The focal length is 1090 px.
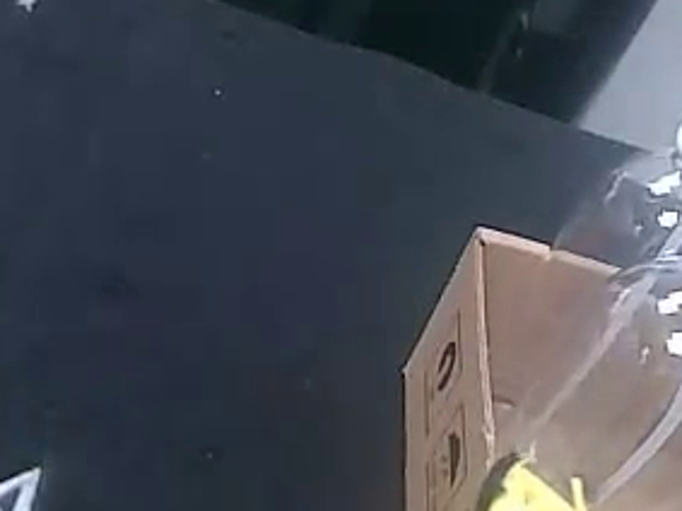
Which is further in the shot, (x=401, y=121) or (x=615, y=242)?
(x=401, y=121)

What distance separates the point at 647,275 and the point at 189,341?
0.410ft

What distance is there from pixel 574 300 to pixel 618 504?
0.047 metres

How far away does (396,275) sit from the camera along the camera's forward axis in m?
0.352

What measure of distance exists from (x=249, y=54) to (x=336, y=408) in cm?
17.8

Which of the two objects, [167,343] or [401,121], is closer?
[167,343]

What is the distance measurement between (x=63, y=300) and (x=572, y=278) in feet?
0.435

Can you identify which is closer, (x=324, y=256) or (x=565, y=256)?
(x=565, y=256)

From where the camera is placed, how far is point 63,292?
298 millimetres

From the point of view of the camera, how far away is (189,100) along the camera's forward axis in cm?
39.1

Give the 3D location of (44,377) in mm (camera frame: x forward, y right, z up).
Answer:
(273, -75, -31)

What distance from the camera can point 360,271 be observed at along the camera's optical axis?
1.144ft

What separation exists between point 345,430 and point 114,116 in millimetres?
143

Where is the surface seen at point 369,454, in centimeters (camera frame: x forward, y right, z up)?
(29.1, 0.8, -5.2)

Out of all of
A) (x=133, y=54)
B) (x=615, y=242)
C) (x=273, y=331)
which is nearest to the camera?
(x=615, y=242)

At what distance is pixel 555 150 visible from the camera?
44.3 centimetres

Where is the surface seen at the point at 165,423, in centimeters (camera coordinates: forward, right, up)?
(27.5, -4.4, -4.3)

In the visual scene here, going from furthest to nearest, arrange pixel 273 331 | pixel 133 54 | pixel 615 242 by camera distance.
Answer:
pixel 133 54
pixel 273 331
pixel 615 242

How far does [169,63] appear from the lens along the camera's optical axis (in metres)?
0.405

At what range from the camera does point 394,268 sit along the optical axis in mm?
354

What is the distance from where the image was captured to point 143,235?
0.327 metres

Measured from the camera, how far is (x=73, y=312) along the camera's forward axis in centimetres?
29.4

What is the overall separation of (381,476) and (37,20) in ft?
0.725
